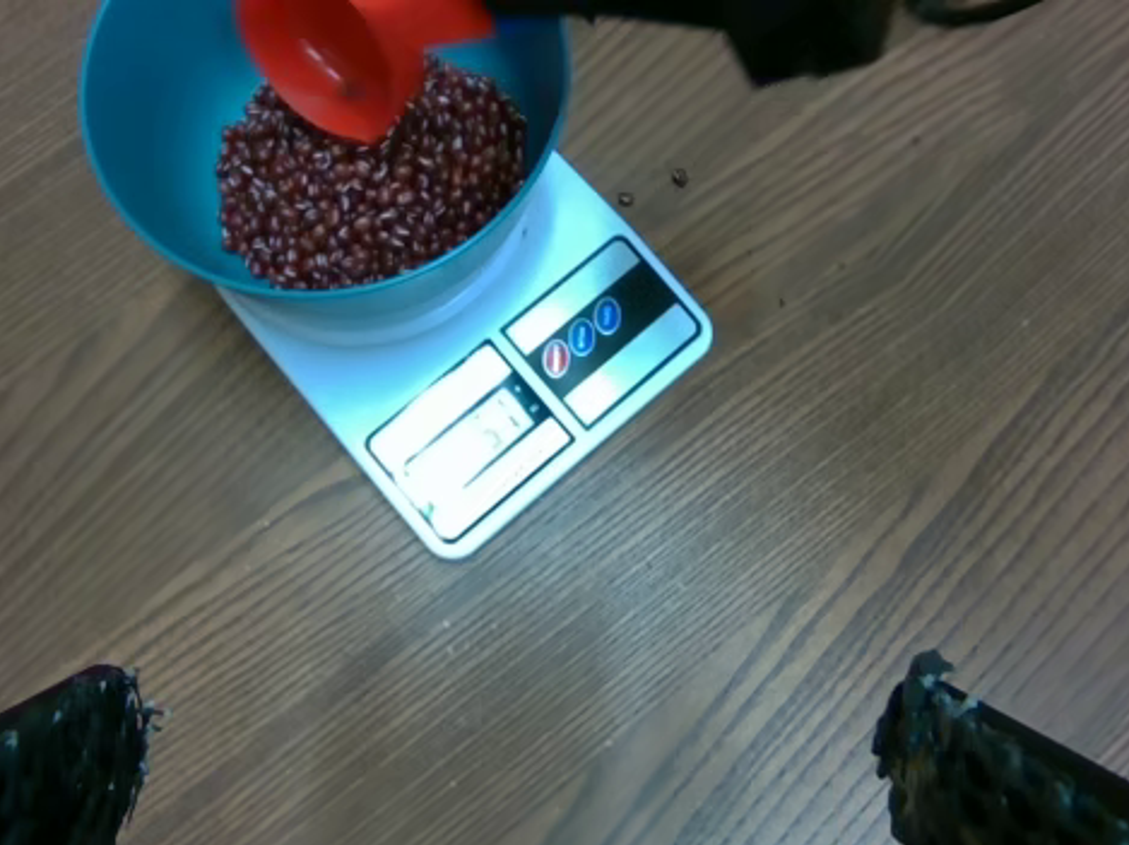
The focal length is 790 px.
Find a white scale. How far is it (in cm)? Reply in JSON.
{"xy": [475, 388], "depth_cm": 32.6}
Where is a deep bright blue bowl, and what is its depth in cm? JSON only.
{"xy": [169, 73], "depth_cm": 30.0}
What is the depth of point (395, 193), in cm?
30.3
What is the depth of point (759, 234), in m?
0.362
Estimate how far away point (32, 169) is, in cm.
37.9
